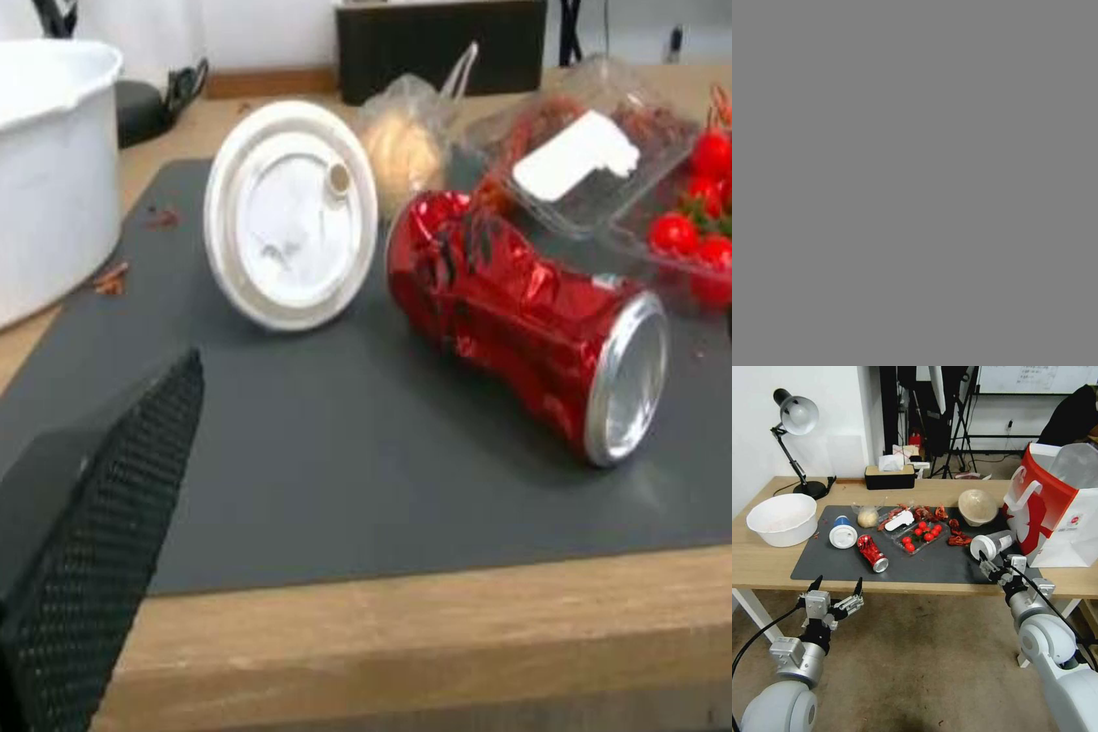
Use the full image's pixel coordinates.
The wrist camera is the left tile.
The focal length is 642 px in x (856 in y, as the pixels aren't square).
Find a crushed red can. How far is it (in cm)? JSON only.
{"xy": [525, 324], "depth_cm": 25.7}
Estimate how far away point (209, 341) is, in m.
0.342
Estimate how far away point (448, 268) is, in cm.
30.1
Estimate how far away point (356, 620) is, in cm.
21.0
